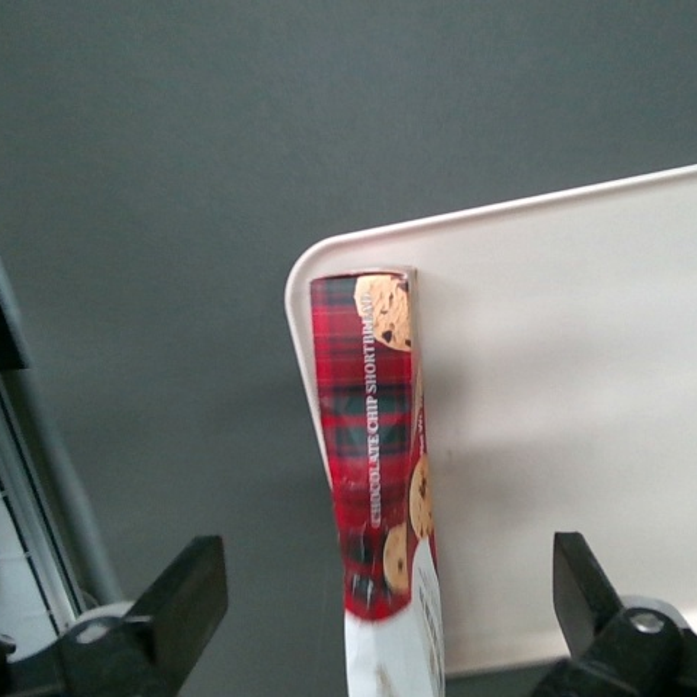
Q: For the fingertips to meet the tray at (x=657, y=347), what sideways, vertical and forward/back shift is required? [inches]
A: Looks like 5.0 in right, 1.5 in up and 4.7 in forward.
